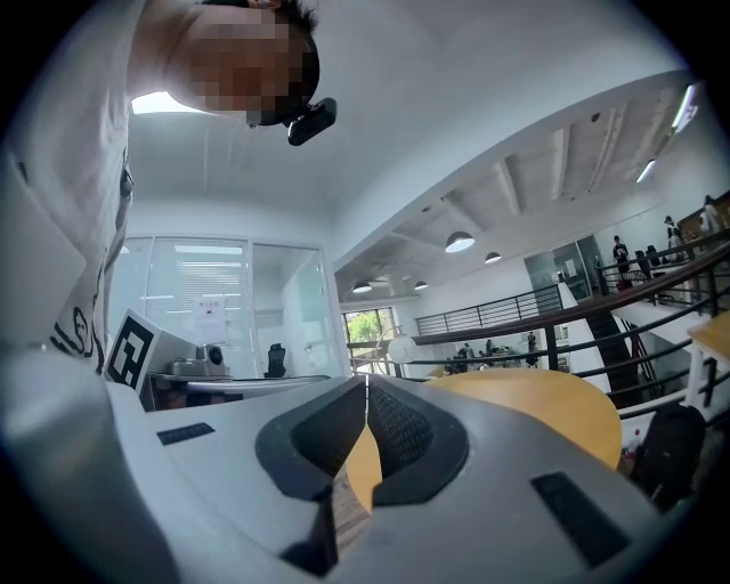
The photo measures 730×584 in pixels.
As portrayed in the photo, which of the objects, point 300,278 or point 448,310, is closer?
point 300,278

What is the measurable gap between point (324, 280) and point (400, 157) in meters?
1.703

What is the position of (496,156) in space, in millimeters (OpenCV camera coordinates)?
(958, -996, 891)

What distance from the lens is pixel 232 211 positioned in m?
1.626

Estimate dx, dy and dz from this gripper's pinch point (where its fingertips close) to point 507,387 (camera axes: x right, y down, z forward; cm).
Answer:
(66.8, 39.4, 51.1)

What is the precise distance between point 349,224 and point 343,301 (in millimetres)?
3309

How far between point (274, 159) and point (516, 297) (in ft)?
21.634

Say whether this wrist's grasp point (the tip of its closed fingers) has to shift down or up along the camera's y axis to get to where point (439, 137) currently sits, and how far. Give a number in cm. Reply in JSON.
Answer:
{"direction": "up", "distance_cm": 141.2}

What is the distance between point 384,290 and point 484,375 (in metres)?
4.774

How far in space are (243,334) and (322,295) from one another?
3.598 ft

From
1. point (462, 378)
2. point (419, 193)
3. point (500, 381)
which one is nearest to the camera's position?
point (500, 381)

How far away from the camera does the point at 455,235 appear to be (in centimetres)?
255.6

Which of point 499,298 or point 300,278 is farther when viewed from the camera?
point 499,298

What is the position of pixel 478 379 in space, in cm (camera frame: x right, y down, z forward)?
(63.0, 48.9, 81.2)

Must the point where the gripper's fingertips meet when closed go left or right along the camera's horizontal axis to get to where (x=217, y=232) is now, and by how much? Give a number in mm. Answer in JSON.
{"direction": "left", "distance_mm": 1619}

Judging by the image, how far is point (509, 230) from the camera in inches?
163.65

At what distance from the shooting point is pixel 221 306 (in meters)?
1.428

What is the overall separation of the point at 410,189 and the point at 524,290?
5255 millimetres

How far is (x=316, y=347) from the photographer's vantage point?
8.251 ft

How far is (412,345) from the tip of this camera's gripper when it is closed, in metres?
0.689

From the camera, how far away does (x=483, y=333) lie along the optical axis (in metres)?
1.048

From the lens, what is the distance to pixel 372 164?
184.5 cm

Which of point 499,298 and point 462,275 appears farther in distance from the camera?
point 462,275

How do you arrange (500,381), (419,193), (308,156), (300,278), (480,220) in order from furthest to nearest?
1. (480,220)
2. (300,278)
3. (308,156)
4. (419,193)
5. (500,381)

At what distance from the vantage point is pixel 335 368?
2130 millimetres

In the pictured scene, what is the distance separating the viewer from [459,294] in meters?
5.765

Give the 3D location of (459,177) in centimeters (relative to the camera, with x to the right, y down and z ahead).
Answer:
(73.4, -91.0, 112.4)
